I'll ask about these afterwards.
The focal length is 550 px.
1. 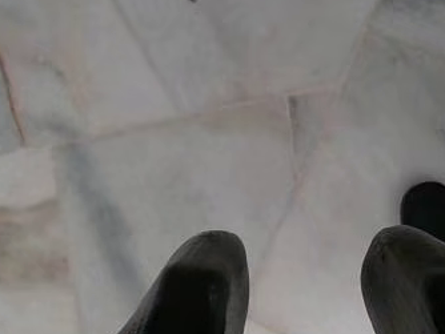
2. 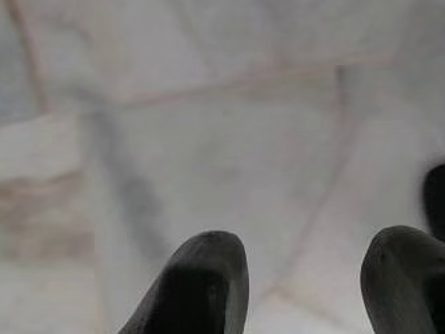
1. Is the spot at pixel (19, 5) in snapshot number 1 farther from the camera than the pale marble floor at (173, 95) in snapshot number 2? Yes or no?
yes
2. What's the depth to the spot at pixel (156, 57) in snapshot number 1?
73.2 cm
